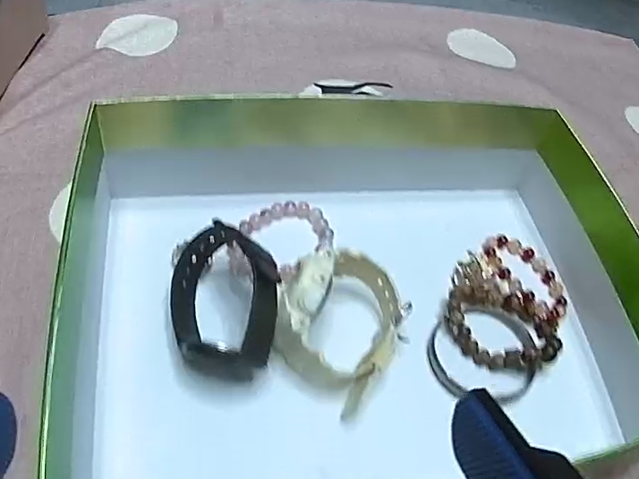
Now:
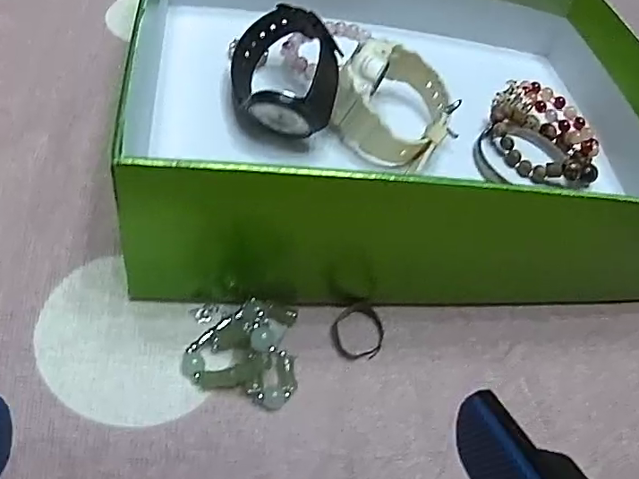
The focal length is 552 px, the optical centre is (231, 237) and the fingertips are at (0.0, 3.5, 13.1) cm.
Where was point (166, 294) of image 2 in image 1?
out of view
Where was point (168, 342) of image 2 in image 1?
out of view
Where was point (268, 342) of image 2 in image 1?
out of view
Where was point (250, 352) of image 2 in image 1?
out of view
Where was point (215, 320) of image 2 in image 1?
out of view
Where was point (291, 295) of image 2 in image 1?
out of view
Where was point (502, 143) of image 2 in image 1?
[459, 333]
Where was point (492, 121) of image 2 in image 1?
[450, 307]
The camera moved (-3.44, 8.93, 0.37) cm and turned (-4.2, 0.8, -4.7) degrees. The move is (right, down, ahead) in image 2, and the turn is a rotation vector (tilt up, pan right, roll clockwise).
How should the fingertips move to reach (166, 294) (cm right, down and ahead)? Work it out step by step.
In image 1: out of view, so can't triangulate
Depth ≈ 19.9 cm
Right of the camera = (x - centre x) × depth / focal length = (166 - 231) × 19.9 / 552 = -2.3 cm
Down from the camera = (y - centre y) × depth / focal length = (294 - 237) × 19.9 / 552 = 2.1 cm
Offset = (right, down, depth) - fingertips = (-2.3, 2.1, 19.9) - (0.0, 3.5, 13.1) = (-2.3, -1.4, 6.8) cm
Would closing now pinch that exact spot? no
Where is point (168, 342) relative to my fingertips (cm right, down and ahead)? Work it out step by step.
In image 1: out of view, so can't triangulate
Depth ≈ 19.5 cm
Right of the camera = (x - centre x) × depth / focal length = (168 - 231) × 19.5 / 552 = -2.2 cm
Down from the camera = (y - centre y) × depth / focal length = (342 - 237) × 19.5 / 552 = 3.7 cm
Offset = (right, down, depth) - fingertips = (-2.2, 3.7, 19.5) - (0.0, 3.5, 13.1) = (-2.2, 0.2, 6.4) cm
Would closing now pinch that exact spot? no
